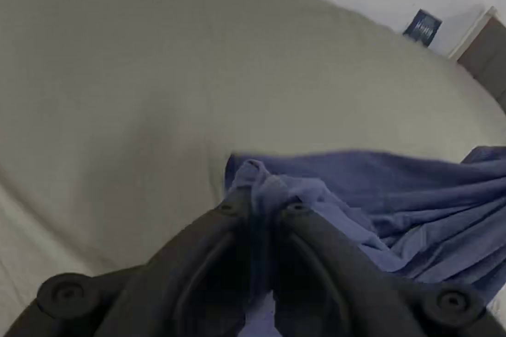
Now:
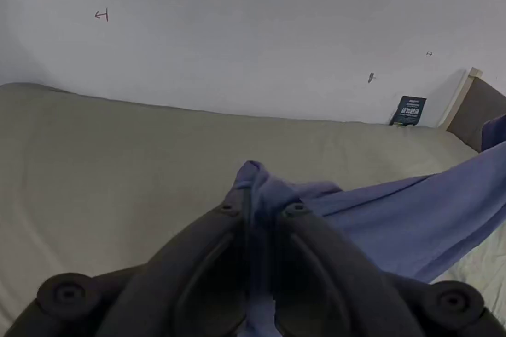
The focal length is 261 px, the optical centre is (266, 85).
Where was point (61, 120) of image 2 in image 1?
out of view
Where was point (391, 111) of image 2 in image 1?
[406, 21]
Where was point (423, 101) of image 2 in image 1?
[438, 23]
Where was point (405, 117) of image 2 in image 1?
[419, 33]
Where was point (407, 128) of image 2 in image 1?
[419, 48]
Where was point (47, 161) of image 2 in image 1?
out of view
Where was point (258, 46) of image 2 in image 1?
out of view
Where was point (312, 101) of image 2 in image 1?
out of view
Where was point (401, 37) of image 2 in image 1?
out of view
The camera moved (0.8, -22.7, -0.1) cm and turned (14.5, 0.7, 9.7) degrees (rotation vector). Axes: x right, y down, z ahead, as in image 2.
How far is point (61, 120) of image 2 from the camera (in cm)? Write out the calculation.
Match in image 1: out of view, so can't triangulate
Depth by eye ≈ 59.5 cm
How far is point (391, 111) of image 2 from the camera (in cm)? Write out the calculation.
Match in image 1: (406, 21)
Lens distortion: too large to triangulate
Depth by eye ≈ 108.9 cm
